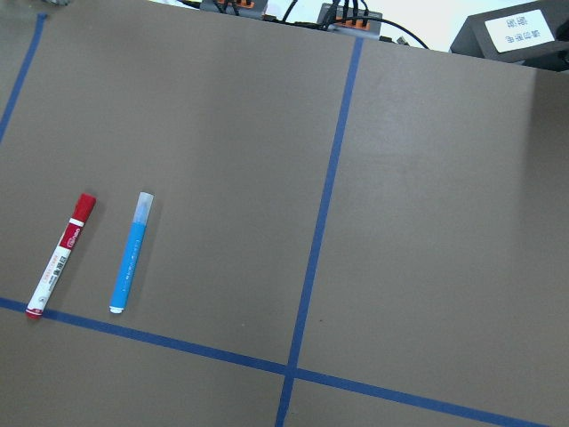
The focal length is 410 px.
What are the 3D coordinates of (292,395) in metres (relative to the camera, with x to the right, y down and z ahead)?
(0.008, 0.187, 0.419)

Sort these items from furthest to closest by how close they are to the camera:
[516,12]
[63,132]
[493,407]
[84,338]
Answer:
[516,12], [63,132], [84,338], [493,407]

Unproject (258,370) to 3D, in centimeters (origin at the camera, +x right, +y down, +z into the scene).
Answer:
(-2.7, 16.4, 42.6)

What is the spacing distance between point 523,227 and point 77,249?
0.49m

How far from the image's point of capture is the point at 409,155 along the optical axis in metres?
0.47

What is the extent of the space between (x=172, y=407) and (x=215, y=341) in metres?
0.08

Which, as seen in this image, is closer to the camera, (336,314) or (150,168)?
(336,314)

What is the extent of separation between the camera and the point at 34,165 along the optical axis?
1.586 ft

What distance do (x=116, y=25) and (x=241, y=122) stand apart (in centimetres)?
21.1

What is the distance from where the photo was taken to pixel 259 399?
419 mm

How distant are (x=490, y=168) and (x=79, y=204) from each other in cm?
46.5

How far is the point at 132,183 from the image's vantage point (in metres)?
0.47

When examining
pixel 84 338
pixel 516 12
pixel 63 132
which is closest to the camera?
pixel 84 338

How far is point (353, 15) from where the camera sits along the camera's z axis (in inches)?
22.83

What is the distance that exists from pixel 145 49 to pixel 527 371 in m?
0.57

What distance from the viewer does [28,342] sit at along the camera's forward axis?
43.9 cm

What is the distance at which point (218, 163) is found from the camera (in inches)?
18.77

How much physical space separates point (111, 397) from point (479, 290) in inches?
15.82

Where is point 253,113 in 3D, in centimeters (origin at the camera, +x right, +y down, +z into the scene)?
(-3.7, -11.8, 48.9)

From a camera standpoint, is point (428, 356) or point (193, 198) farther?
point (193, 198)

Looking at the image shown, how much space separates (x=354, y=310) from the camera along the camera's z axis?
436mm

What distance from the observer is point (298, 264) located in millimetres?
448

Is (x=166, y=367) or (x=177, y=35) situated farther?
(x=177, y=35)
